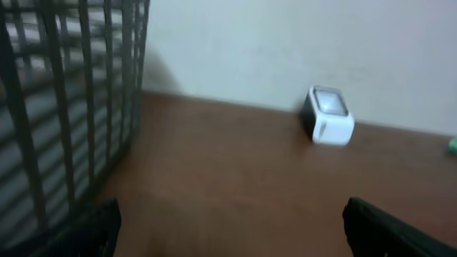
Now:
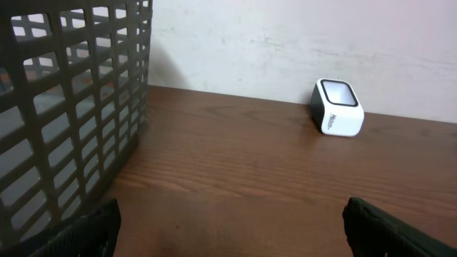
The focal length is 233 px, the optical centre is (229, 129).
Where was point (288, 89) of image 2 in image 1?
[281, 97]
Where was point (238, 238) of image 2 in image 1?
[229, 246]
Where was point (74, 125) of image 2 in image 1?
[65, 129]
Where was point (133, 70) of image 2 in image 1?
[127, 75]
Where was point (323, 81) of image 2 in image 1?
[315, 91]
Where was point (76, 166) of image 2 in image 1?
[65, 171]
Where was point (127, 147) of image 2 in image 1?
[118, 152]
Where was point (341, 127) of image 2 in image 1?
[331, 136]
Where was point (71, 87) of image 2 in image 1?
[63, 90]
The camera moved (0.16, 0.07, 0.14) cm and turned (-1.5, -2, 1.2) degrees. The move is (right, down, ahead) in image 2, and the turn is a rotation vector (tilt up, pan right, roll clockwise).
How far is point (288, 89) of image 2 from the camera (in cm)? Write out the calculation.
Same point in image 1: (281, 97)
Lens distortion: small
Corrected for the turn = (281, 97) rotated by (1.5, 2, -1.2) degrees = (289, 89)
Disparity in x = 289 - 288 = 1 px, too small to triangulate
Depth by eye ≈ 60.4 cm
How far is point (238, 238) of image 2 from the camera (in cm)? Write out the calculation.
Same point in image 1: (229, 246)
Lens distortion: small
Corrected for the turn = (229, 246) rotated by (1.5, 2, -1.2) degrees = (239, 238)
Disparity in x = 239 - 238 = 1 px, too small to triangulate
Depth by eye ≈ 27.0 cm
